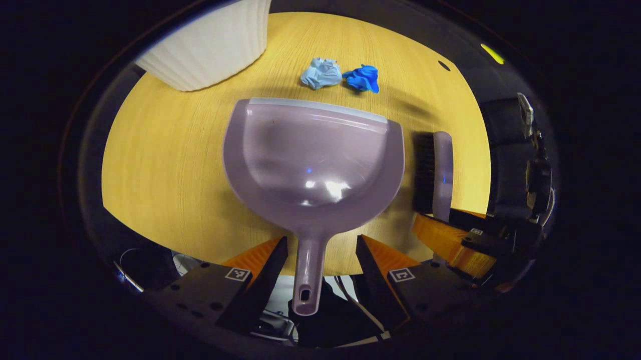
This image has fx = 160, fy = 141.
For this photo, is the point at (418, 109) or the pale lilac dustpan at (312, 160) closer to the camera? pale lilac dustpan at (312, 160)
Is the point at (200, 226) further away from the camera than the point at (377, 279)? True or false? True
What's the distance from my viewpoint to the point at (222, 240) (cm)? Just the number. 15.8
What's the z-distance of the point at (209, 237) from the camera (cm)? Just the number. 15.5
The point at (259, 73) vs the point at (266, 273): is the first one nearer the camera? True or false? False
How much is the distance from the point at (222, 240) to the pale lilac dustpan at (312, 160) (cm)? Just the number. 15.9
